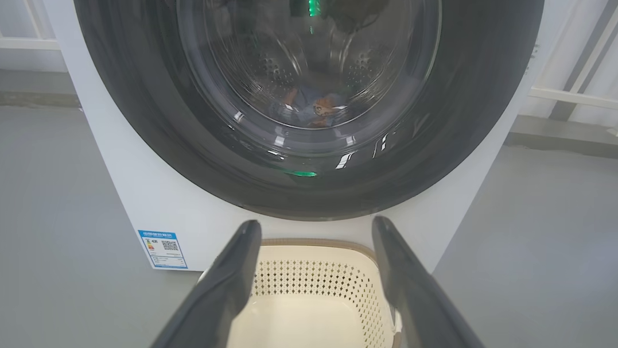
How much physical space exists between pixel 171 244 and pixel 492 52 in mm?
570

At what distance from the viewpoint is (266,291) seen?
21.58 inches

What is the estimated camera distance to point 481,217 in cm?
79.3

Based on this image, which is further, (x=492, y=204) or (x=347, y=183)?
(x=492, y=204)

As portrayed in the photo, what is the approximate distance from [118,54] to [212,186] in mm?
189

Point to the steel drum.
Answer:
(267,62)

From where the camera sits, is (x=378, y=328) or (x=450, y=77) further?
(x=378, y=328)

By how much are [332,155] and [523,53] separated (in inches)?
9.86

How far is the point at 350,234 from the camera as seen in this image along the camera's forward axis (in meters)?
0.499

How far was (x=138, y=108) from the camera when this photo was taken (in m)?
0.341

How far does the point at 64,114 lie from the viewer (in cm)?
114.6

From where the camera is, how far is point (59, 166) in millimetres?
872

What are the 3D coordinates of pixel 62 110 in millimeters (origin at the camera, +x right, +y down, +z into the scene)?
(-1019, -262, 1169)

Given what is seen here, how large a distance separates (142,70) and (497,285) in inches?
29.95

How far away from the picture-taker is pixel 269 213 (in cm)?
42.5

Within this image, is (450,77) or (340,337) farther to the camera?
(340,337)

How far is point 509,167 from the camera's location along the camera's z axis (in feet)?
3.458

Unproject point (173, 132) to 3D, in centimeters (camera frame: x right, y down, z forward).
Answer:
(-17.2, -5.2, 36.4)
